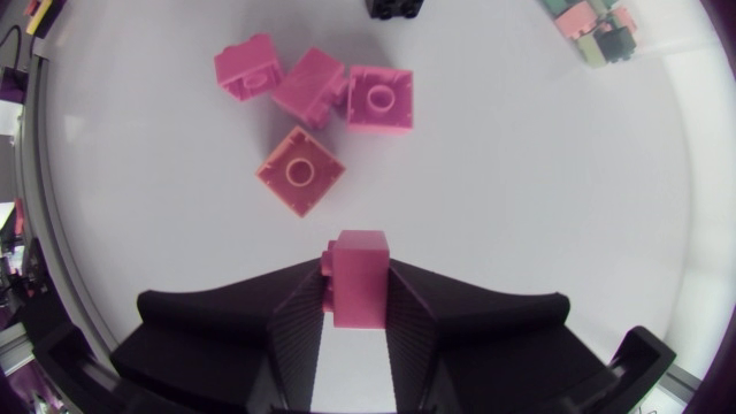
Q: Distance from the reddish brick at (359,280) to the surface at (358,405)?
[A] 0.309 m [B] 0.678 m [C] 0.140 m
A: C
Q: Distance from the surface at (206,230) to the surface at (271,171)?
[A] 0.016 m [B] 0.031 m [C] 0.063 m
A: C
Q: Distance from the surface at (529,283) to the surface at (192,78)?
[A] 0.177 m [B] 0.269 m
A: B
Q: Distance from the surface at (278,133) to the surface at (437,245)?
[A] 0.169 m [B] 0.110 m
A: B
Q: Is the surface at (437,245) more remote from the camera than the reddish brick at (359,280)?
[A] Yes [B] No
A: A
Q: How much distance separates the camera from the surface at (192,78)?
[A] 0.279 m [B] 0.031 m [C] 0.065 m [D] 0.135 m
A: D
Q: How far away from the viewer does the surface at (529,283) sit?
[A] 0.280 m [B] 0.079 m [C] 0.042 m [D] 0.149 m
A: D
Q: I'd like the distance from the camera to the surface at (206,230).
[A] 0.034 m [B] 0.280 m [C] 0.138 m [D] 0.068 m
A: C
